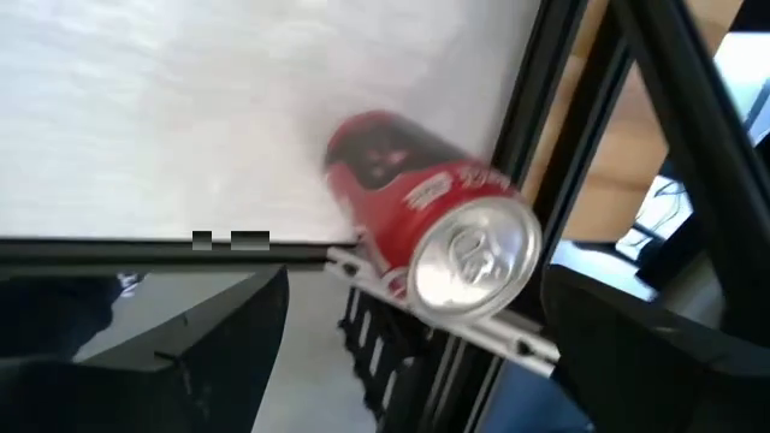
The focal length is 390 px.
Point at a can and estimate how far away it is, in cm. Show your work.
Pixel: (448, 227)
Edges: (383, 281), (465, 154)
Size in pixels = √((465 − 383)² + (281 − 154)²) = 151 px
Actual size ≈ 5.5 cm
Depth = focal length × actual size / size in pixels = 390 × 5.5 / 151 = 14.2 cm
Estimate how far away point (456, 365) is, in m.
0.340
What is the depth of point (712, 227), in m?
0.156
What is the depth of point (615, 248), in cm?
37.4
